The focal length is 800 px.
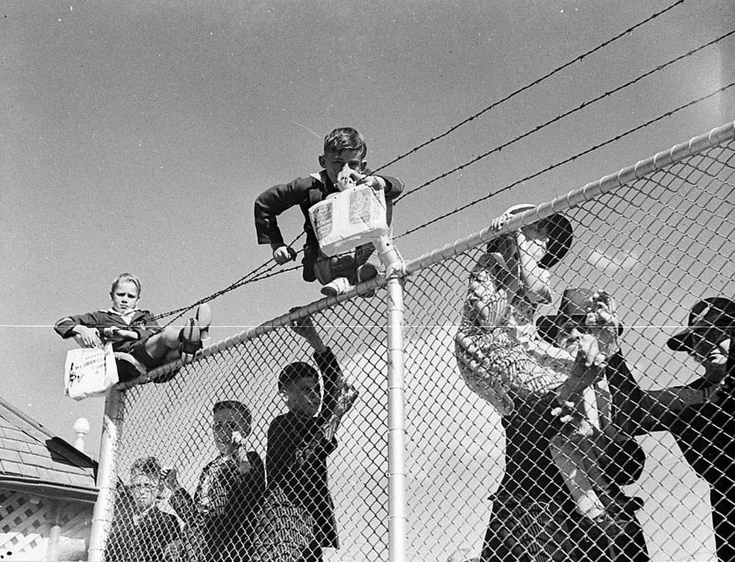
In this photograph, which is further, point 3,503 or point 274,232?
point 3,503

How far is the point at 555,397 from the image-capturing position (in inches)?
97.0

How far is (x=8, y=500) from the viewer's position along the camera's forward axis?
5035 millimetres

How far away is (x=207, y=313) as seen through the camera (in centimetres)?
354

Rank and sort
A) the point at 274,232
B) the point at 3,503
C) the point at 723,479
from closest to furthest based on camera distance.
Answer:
the point at 723,479 < the point at 274,232 < the point at 3,503

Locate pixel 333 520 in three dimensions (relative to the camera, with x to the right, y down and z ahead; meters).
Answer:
(-0.12, 0.87, 2.88)

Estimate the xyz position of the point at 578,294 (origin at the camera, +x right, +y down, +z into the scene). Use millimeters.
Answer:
(627, 40, 2365)

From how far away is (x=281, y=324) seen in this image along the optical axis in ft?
10.4

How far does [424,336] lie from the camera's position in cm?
263

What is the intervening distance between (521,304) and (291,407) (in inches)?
43.0

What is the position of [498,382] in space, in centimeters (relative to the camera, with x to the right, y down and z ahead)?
(41, 32, 251)

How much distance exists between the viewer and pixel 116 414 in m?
3.78

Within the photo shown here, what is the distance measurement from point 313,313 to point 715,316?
1.42 metres

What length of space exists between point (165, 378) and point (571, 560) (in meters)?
2.10

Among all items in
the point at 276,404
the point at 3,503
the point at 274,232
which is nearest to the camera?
the point at 276,404

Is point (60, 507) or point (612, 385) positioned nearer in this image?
point (612, 385)

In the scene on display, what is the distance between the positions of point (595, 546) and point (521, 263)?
34.1 inches

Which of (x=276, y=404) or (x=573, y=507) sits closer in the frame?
(x=573, y=507)

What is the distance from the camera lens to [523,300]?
8.32ft

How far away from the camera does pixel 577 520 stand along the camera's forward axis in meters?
2.34

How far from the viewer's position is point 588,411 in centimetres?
241

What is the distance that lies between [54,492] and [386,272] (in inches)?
131

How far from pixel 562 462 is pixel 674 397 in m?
0.39
